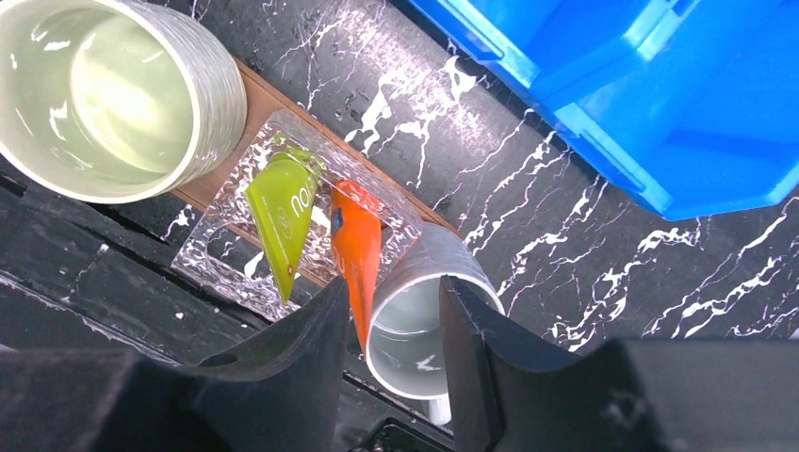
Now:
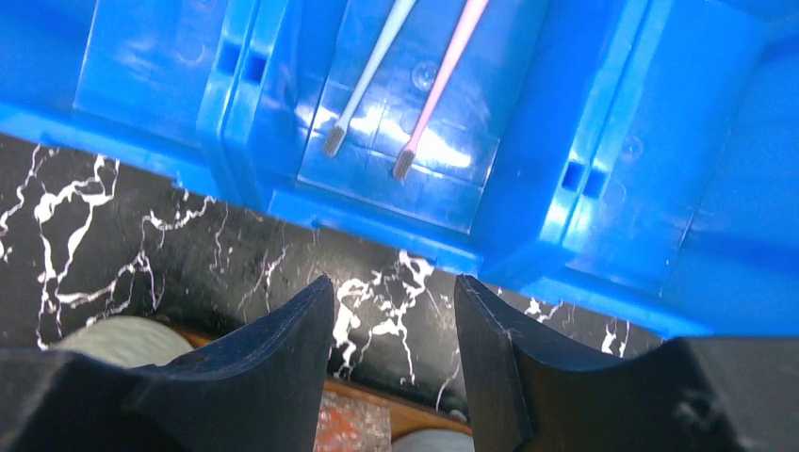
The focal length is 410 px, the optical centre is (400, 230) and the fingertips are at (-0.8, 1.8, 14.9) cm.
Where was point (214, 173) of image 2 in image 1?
out of view
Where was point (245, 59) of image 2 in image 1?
out of view
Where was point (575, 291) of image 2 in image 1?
[596, 128]
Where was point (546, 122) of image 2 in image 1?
out of view
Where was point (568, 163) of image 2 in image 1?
out of view
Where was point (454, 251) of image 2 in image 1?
[519, 54]
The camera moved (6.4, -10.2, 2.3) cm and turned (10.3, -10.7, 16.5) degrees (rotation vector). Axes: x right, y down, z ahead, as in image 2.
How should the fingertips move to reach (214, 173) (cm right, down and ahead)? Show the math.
In image 1: out of view, so can't triangulate
Estimated depth ≈ 19.9 cm
Right of the camera = (x − centre x) × depth / focal length = (214 − 400) × 19.9 / 410 = -9.0 cm
Down from the camera = (y − centre y) × depth / focal length = (173 − 230) × 19.9 / 410 = -2.8 cm
From the fingertips = (right, down, depth) − fingertips = (-9.0, -2.8, 19.9) − (-0.8, 1.8, 14.9) = (-8.2, -4.6, 5.0) cm
Is that point where the fingertips would close? no
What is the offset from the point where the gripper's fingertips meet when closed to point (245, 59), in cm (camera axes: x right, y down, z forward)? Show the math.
In image 1: out of view, so can't triangulate
Estimated depth ≈ 16.5 cm
Right of the camera = (x − centre x) × depth / focal length = (245 − 400) × 16.5 / 410 = -6.2 cm
Down from the camera = (y − centre y) × depth / focal length = (59 − 230) × 16.5 / 410 = -6.9 cm
From the fingertips = (right, down, depth) − fingertips = (-6.2, -6.9, 16.5) − (-0.8, 1.8, 14.9) = (-5.4, -8.7, 1.6) cm
Is that point where the fingertips would close? no
